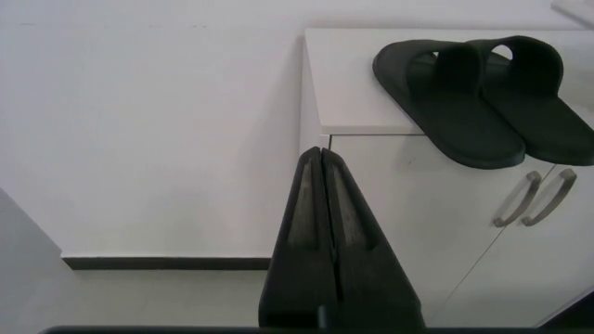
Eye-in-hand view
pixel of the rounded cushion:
not in frame
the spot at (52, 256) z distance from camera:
0.591 metres
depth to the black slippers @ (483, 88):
0.183 metres
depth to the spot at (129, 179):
0.413 metres
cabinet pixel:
(408, 186)
